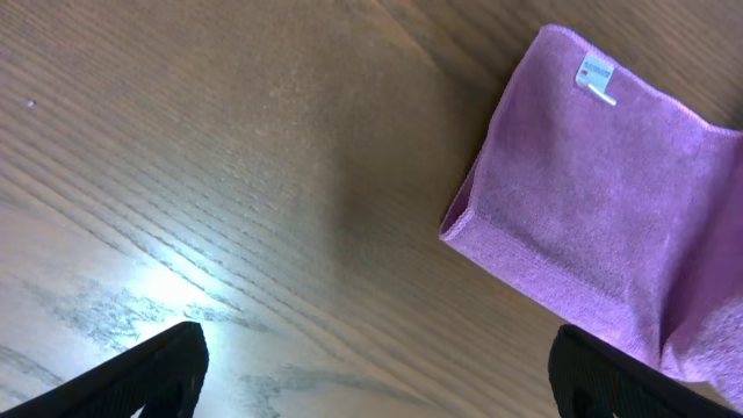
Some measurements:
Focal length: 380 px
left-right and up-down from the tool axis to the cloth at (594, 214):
right by 0.136 m, then down by 0.031 m
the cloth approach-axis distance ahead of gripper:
0.135 m
